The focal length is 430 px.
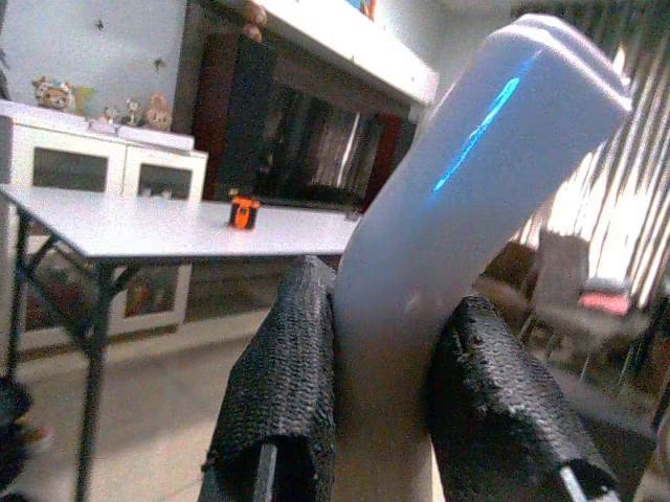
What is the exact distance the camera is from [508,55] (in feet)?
0.21

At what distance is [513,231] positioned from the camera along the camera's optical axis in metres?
0.07

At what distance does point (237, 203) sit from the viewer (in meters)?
1.14

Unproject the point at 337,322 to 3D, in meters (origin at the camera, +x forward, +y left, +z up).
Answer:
(0.075, 0.000, -0.013)

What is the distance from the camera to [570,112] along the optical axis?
65 millimetres

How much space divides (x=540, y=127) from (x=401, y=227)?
0.085 feet

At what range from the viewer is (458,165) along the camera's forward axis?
66mm

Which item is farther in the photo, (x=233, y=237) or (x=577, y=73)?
(x=233, y=237)

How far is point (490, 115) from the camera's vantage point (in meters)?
0.07

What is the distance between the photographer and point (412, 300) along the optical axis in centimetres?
6.9

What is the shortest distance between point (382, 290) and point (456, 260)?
13 mm

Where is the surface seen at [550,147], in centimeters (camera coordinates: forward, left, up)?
(6.6, -3.3, 1.5)

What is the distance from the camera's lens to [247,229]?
111.6 centimetres

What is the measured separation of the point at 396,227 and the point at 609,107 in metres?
0.04

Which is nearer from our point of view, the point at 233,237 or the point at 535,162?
the point at 535,162

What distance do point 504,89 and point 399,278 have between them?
33mm

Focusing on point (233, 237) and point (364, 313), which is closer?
point (364, 313)

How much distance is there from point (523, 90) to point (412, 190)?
22 millimetres

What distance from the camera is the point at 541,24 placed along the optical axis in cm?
6.7

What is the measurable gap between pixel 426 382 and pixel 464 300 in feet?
0.05

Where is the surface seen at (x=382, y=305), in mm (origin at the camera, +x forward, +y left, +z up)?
(70, -8, -10)
